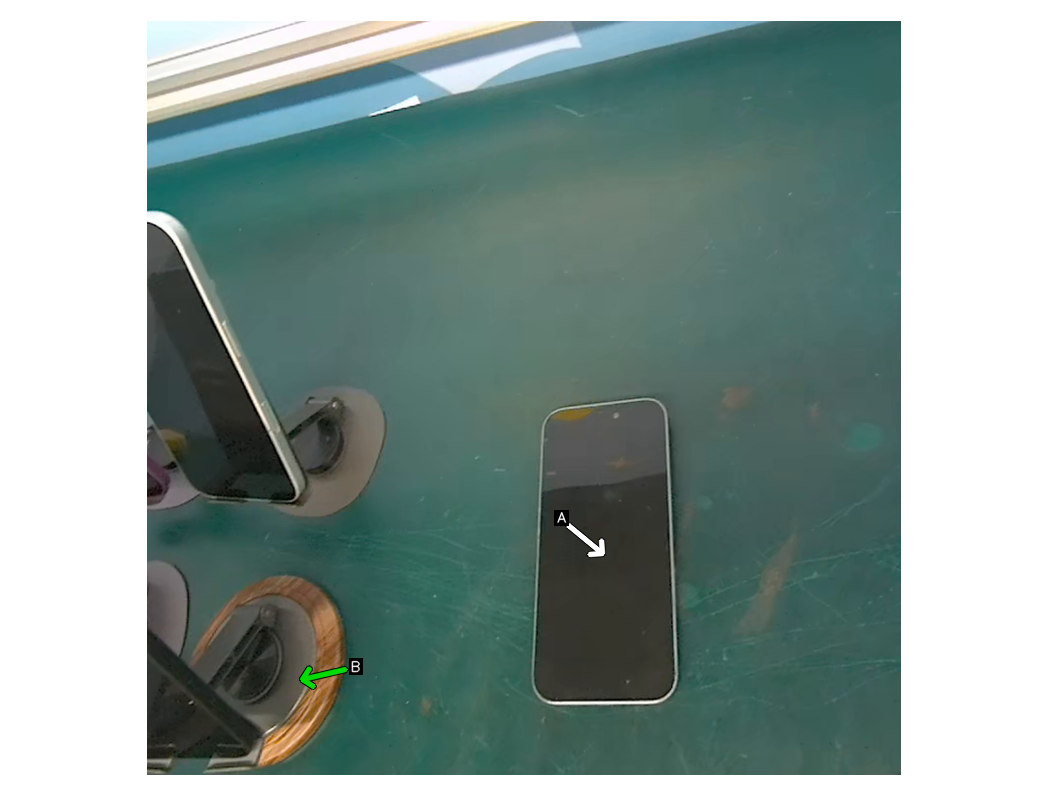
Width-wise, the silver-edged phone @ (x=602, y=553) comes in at 7.1 cm.
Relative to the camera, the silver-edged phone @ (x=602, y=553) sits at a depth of 33.4 cm.
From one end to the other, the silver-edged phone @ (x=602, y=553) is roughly 14.8 cm.
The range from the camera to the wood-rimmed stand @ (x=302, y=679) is 34.1 cm.
